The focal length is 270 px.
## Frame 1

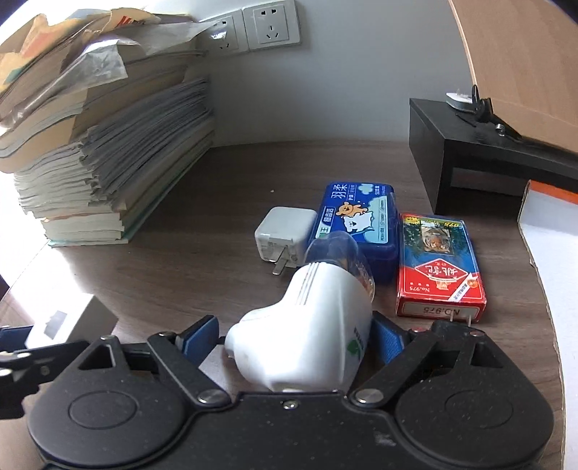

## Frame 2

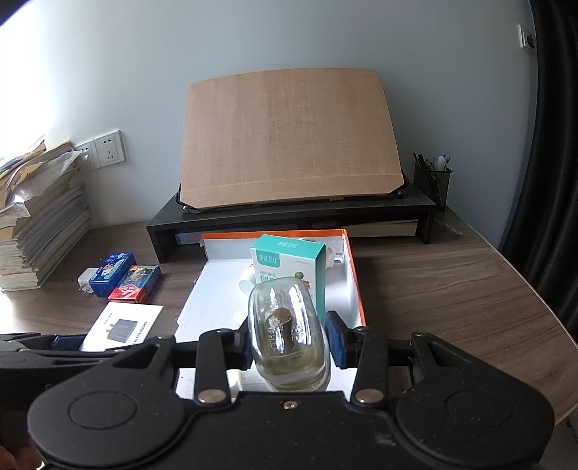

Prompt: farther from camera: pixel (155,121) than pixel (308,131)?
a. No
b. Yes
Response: b.

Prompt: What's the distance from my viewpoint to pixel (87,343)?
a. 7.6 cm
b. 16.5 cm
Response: b.

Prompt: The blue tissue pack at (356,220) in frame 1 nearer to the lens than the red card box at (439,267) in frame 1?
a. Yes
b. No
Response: b.

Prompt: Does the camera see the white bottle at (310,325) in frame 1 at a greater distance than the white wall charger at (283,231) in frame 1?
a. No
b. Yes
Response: a.

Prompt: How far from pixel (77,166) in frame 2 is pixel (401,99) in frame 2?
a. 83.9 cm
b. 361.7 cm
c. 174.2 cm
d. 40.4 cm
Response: a.

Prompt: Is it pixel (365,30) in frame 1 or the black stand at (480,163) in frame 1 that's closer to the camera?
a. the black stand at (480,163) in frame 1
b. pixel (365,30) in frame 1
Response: a.

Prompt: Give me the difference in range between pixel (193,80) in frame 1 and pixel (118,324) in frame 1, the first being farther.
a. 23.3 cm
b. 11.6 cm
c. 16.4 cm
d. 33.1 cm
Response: c.

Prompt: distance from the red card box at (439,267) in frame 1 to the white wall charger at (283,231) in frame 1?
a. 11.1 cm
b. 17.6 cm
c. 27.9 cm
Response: a.

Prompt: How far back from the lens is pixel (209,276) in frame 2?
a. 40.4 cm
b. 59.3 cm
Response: a.

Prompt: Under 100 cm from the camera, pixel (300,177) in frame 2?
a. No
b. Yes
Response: b.

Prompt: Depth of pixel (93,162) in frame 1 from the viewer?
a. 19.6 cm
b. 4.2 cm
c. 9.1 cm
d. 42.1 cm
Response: a.

